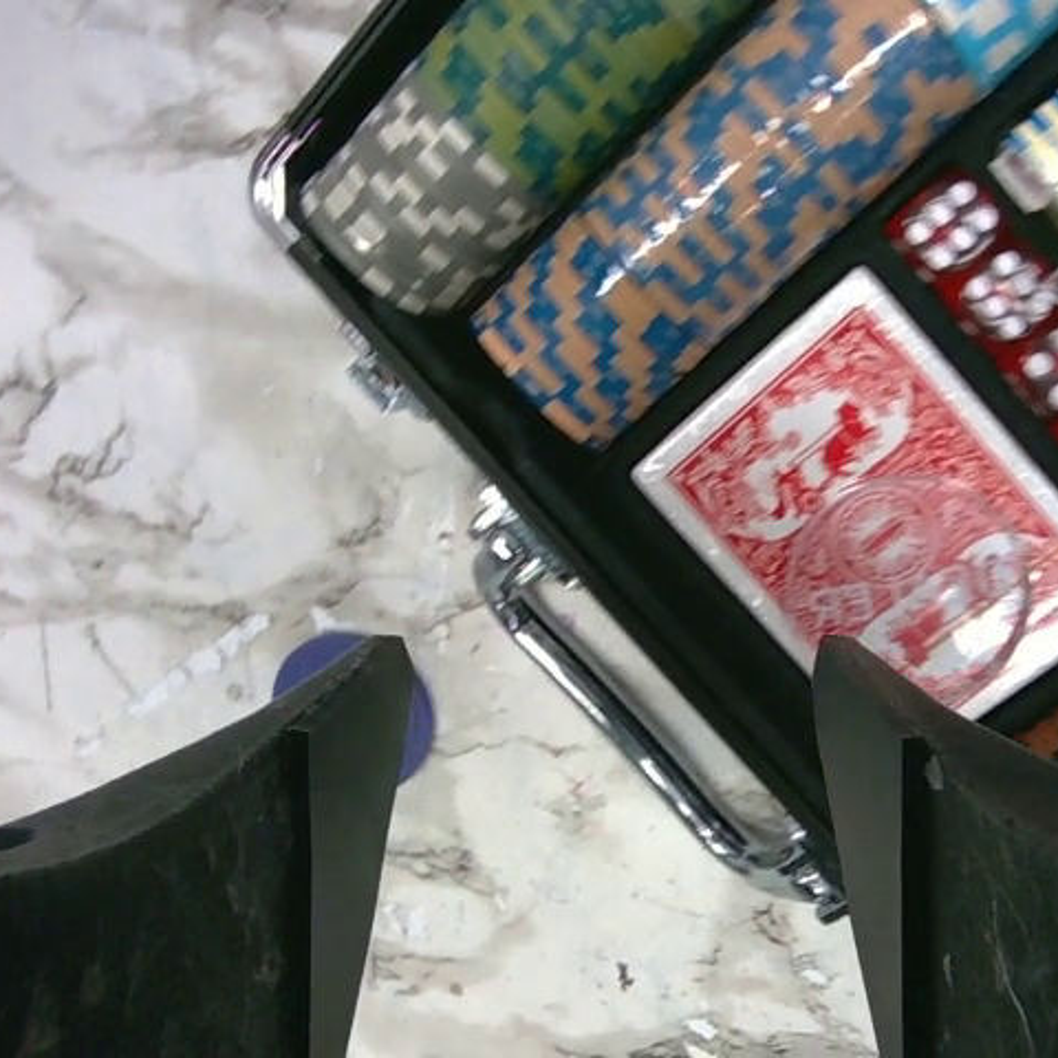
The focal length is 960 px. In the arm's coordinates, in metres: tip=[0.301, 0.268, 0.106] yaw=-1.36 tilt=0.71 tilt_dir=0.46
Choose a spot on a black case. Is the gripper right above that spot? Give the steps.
Black case: pixel (563, 483)
Spot straight below the gripper: (685, 570)
Offset right in the picture ≈ -0.023 m
Offset up in the picture ≈ 0.019 m
Picture right, in the arm's axes = (cos(yaw), sin(yaw)) = (cos(-1.36), sin(-1.36)) = (0.209, -0.978)
Picture up, in the arm's axes = (-sin(yaw), cos(yaw)) = (0.978, 0.209)
Move = offset right × picture right + offset up × picture up = -0.023 × (0.209, -0.978) + 0.019 × (0.978, 0.209) = (0.014, 0.026) m
Goal = tip + move = (0.301, 0.268) + (0.014, 0.026) = (0.315, 0.294) m
Distance to move = √(0.014² + 0.026²) = 0.030 m
Lined up (within 0.02 m)? 0.030 ≥ 0.02, so no
